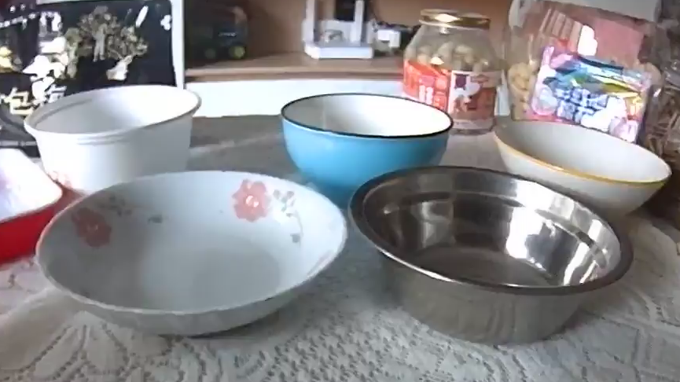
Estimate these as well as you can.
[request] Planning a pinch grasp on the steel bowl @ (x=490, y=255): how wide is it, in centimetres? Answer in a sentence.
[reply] I'd put it at 14.2 centimetres.
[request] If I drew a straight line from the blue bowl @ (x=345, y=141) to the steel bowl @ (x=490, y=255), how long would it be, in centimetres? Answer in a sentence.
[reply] The distance is about 13.1 centimetres.
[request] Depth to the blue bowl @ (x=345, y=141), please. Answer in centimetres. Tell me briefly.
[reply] Somewhere near 41.7 centimetres.
